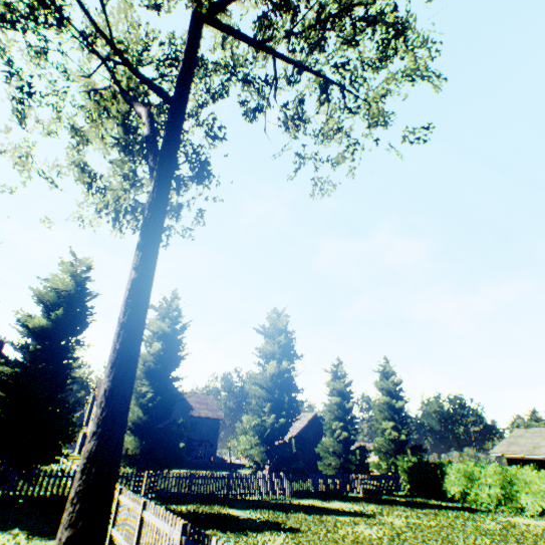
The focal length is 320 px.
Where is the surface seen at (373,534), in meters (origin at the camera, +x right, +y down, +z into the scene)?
(3.90, 10.22, 12.10)

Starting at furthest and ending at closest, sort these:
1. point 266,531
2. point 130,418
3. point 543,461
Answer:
point 543,461 → point 130,418 → point 266,531

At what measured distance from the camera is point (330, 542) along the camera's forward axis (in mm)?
10464

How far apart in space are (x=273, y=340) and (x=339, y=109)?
58.1 ft

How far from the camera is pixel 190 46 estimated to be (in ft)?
28.9

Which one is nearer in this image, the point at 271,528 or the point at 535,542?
the point at 271,528

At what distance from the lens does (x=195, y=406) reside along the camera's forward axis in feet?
179

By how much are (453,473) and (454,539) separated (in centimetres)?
1520

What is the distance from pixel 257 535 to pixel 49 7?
1912cm

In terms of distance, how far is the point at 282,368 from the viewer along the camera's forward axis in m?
24.5

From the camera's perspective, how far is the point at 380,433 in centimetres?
3136

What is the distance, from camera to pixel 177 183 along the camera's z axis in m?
12.4

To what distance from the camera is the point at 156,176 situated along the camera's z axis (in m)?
8.12

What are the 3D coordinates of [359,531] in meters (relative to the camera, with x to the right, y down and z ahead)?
(3.46, 10.40, 12.44)

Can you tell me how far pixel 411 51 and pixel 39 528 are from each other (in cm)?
2199

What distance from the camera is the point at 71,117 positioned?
1309cm

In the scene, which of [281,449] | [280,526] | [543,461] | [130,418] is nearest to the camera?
[280,526]

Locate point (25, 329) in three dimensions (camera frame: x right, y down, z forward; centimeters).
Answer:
(-1272, 298, 1567)

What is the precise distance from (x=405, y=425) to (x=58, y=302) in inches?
1275

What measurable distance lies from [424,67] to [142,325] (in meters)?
14.7

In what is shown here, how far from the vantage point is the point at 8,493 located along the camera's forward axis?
11.7 metres

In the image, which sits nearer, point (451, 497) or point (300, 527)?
point (300, 527)

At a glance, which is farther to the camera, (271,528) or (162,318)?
(162,318)
